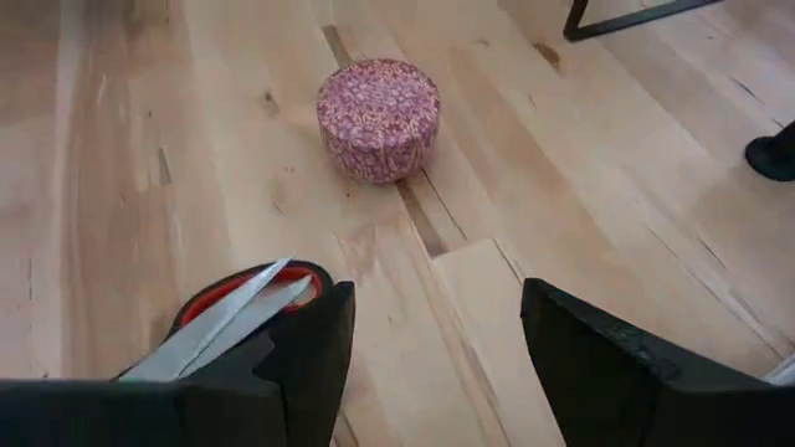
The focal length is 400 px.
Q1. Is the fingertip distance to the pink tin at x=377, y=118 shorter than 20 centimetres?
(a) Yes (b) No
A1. (a)

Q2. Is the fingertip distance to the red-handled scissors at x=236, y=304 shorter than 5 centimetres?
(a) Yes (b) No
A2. (b)

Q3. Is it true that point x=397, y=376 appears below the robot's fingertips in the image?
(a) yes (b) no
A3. (a)

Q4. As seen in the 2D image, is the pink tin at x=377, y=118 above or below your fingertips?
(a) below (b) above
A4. (b)

